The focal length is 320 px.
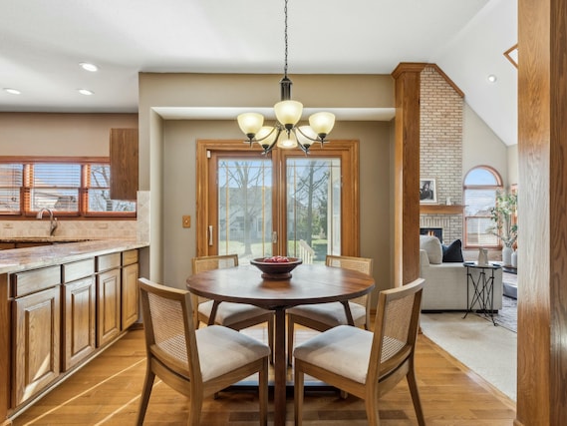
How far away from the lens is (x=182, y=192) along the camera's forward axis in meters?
3.66

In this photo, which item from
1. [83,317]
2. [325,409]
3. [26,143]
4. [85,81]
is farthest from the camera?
[26,143]

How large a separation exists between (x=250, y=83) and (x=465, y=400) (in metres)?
3.15

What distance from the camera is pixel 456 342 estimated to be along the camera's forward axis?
289 cm

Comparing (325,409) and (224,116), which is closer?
(325,409)

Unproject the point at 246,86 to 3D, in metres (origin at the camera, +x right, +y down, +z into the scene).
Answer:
(-0.37, -1.28, 3.22)

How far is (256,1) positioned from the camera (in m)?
2.18

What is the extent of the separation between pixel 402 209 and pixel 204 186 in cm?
216

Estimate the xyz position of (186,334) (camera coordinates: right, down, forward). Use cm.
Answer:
(-42, 52, 138)

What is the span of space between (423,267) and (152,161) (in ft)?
10.7

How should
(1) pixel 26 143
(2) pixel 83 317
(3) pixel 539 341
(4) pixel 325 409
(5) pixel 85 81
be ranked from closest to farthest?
(3) pixel 539 341 → (4) pixel 325 409 → (2) pixel 83 317 → (5) pixel 85 81 → (1) pixel 26 143

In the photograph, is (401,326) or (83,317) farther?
(83,317)

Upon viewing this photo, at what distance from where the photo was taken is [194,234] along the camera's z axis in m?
3.67

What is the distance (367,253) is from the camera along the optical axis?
12.3 ft

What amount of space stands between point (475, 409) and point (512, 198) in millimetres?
6303

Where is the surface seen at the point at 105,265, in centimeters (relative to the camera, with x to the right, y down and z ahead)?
(-146, 43, 262)

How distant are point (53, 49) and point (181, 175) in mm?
1561

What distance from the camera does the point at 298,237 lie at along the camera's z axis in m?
3.81

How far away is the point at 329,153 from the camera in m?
3.76

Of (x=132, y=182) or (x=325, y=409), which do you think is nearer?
(x=325, y=409)

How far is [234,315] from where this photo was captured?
2225mm

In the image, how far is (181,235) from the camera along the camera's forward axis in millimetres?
3658

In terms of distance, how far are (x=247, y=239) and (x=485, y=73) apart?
534 cm
